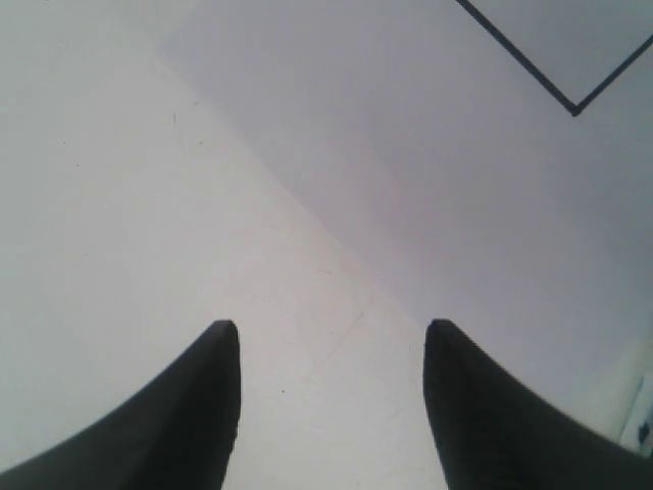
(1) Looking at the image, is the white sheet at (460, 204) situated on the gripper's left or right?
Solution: Right.
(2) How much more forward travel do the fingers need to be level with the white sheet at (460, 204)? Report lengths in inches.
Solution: About 3.3 inches.
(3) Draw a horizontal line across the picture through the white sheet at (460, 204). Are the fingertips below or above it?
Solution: Below.
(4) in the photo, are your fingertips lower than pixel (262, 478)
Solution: No.
